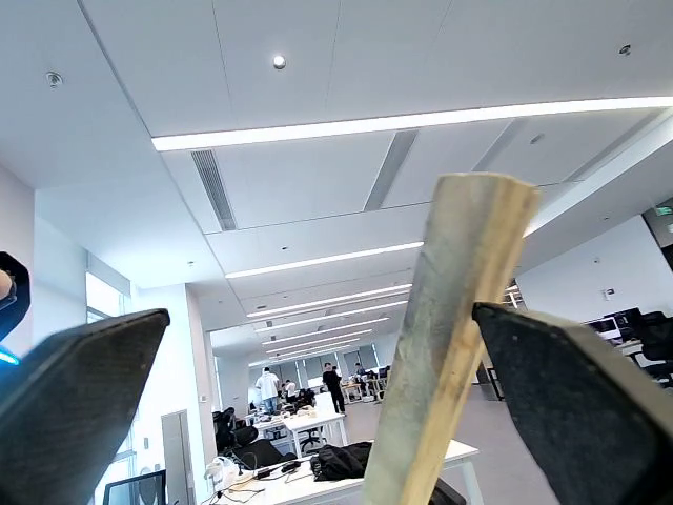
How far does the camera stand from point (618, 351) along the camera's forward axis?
0.061 m

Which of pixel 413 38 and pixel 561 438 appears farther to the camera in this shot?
pixel 413 38

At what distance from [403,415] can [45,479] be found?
0.108 meters

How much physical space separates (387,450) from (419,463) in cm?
1.5

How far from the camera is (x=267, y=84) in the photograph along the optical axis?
63.17 inches

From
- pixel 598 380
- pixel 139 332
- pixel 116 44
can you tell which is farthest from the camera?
pixel 116 44

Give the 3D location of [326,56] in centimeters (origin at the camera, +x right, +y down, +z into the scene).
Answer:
(-2.3, -107.5, 153.4)

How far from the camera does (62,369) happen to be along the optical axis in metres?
0.061

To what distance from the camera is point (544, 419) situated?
6.9 centimetres

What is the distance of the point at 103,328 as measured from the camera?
73 millimetres

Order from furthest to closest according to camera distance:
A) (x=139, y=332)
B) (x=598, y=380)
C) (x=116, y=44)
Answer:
(x=116, y=44), (x=139, y=332), (x=598, y=380)

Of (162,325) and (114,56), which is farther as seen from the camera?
(114,56)

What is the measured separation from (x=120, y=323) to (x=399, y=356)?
95 millimetres

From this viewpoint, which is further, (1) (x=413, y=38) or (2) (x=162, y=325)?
(1) (x=413, y=38)

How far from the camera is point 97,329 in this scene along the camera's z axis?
7.2cm

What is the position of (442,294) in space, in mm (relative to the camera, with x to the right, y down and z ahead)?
(40, 5, 115)

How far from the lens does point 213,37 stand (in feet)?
4.465

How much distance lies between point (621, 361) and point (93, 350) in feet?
0.346

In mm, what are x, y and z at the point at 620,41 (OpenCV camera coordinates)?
(1651, -1361, 1774)

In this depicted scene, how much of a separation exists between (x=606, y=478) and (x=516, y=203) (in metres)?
0.082

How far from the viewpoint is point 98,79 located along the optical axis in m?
1.432

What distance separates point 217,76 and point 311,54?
1.510 ft

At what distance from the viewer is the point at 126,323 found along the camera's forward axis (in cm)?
8.0
